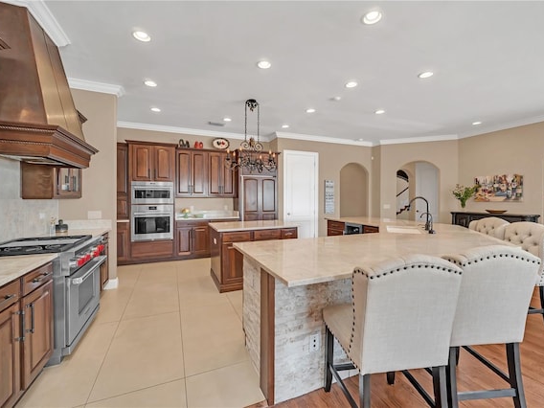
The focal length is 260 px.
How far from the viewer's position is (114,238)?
372cm

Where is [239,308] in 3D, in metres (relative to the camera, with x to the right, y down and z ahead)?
(-0.38, 1.25, 3.07)

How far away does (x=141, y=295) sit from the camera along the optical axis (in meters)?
3.50

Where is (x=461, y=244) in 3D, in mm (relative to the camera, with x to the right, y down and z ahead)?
(1766, 379, 2329)

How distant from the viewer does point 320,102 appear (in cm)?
421

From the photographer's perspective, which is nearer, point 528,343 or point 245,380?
point 245,380

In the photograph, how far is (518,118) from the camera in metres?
4.93

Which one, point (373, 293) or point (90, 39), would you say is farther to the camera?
point (90, 39)

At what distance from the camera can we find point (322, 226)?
6.73 meters

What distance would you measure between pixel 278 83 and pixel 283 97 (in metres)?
0.47

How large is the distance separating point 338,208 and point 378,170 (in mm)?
1480

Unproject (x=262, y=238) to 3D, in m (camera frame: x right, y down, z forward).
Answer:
(-0.12, 0.51, 3.73)

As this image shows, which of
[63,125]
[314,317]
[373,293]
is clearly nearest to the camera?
[373,293]

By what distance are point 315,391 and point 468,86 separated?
425 centimetres

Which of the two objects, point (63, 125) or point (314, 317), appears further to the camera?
point (63, 125)

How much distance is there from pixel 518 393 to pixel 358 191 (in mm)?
7129

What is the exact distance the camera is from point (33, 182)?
108 inches

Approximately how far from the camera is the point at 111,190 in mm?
3707

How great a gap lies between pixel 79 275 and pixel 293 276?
1956 mm

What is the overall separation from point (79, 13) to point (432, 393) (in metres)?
4.09

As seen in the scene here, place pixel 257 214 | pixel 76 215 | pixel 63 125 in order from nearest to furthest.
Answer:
pixel 63 125 → pixel 76 215 → pixel 257 214

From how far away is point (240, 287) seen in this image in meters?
3.64

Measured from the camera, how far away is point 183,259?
5.45 metres
